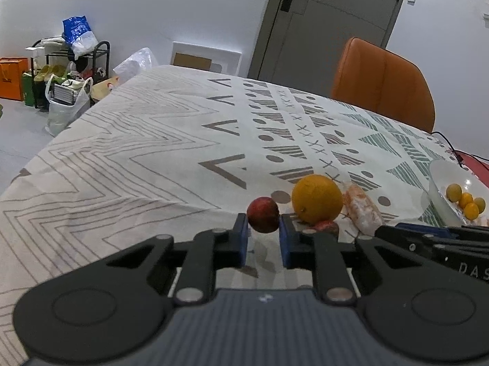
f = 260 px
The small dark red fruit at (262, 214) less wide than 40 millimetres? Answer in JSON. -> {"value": true}
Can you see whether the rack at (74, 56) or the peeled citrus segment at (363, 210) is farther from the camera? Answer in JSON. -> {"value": "rack"}
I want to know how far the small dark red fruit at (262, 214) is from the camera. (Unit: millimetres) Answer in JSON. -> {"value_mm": 148}
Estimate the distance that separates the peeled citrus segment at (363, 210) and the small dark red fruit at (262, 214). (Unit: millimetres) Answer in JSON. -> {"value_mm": 112}
